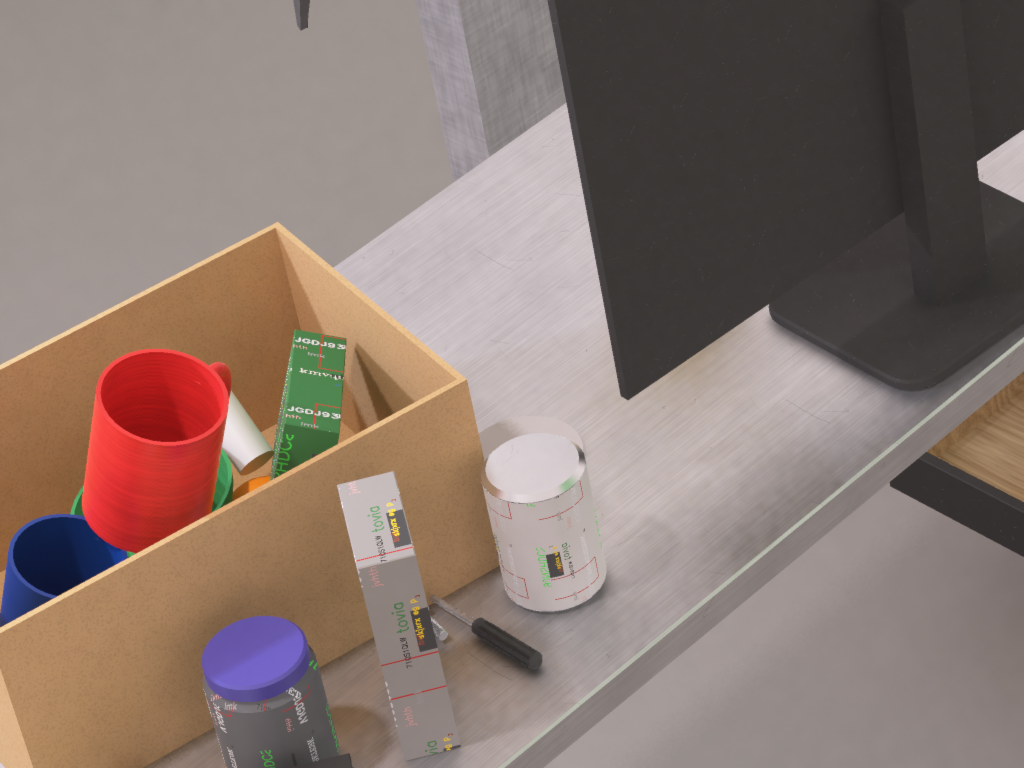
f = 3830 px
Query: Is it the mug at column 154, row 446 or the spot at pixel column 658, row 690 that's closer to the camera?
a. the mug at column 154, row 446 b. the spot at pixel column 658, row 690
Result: a
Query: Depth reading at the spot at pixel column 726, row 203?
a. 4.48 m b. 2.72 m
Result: b
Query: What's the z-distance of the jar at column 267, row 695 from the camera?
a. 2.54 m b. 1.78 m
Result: a
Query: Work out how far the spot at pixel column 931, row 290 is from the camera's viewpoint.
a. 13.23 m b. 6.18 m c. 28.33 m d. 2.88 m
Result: d
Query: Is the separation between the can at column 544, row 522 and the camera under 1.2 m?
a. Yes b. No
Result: b
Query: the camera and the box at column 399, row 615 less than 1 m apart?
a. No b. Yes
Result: a
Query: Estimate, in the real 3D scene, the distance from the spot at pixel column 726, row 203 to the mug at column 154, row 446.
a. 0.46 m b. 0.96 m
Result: a
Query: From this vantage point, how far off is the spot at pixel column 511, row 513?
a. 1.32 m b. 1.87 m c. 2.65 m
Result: c
